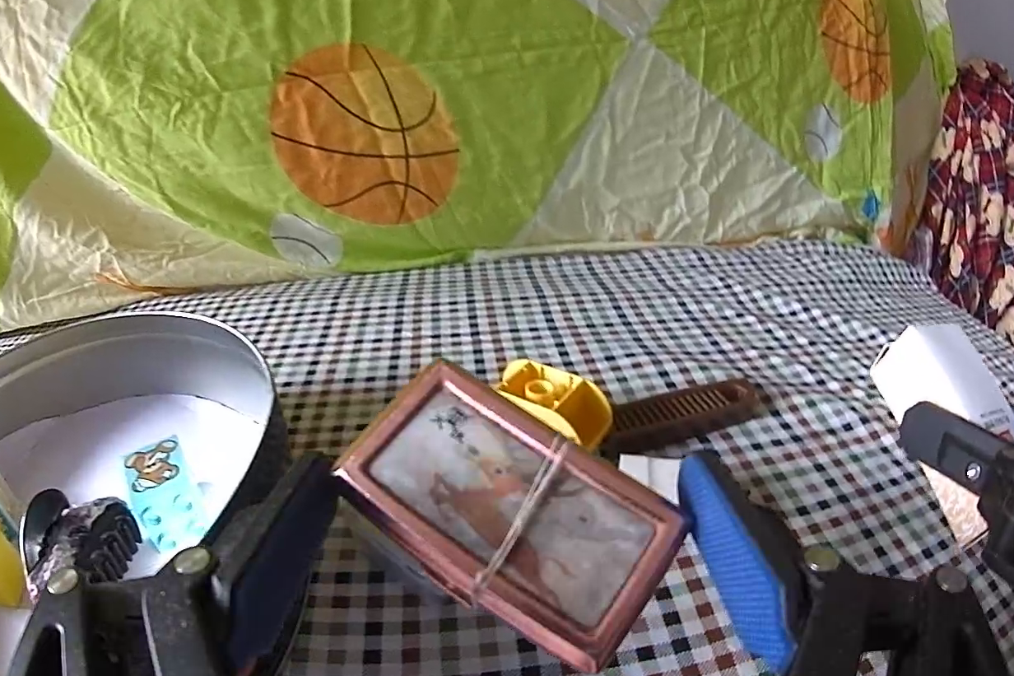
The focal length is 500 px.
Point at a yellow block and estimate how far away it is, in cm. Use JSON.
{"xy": [558, 406], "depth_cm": 21.5}
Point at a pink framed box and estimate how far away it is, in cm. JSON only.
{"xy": [508, 513], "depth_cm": 10.1}
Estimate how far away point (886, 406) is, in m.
0.254
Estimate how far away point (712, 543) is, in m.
0.091
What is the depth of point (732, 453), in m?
0.239
